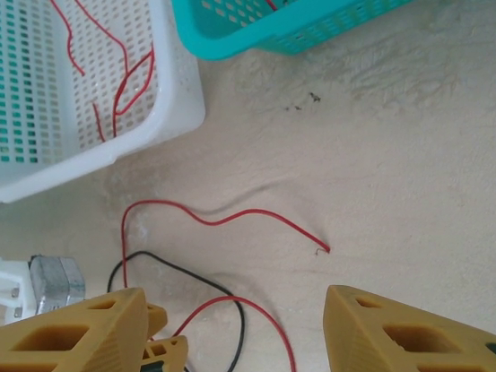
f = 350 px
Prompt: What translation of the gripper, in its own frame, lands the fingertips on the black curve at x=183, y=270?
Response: left 50 mm / down 159 mm / forward 190 mm

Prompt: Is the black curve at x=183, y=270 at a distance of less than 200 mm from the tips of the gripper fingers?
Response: no

